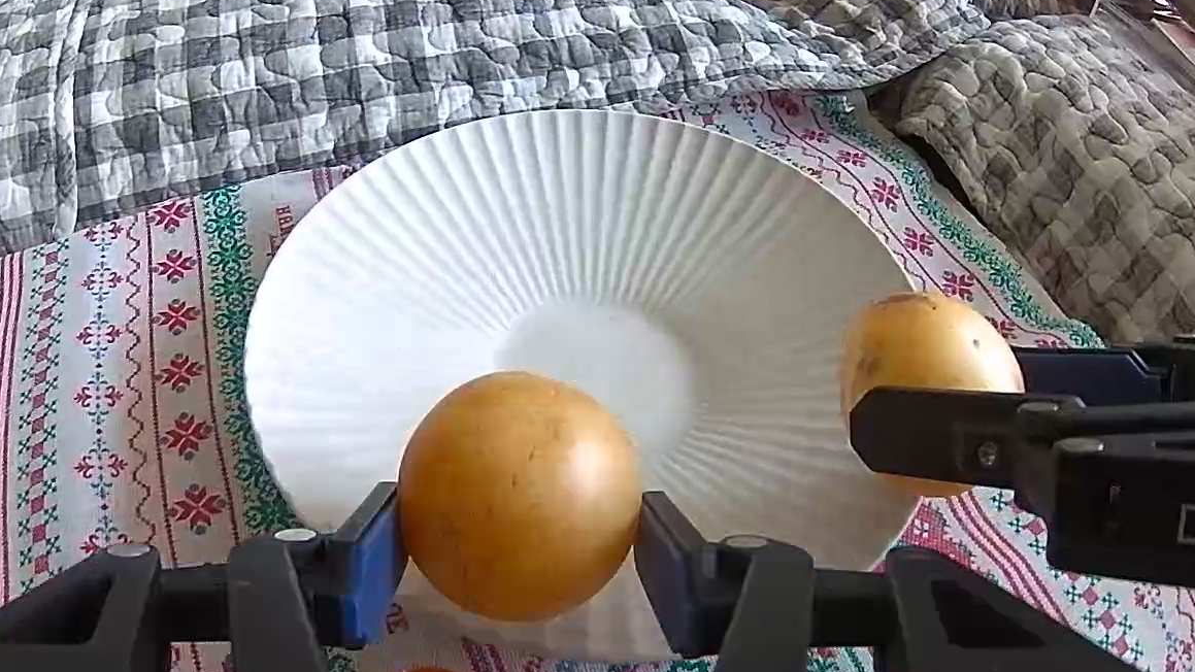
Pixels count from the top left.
- To centre the patterned cloth at x=19, y=414 in view, should the wrist camera pan right or left?
= left
- Which half of the photo could you skip when looking for the part of the patterned cloth at x=19, y=414, left or right?
= right
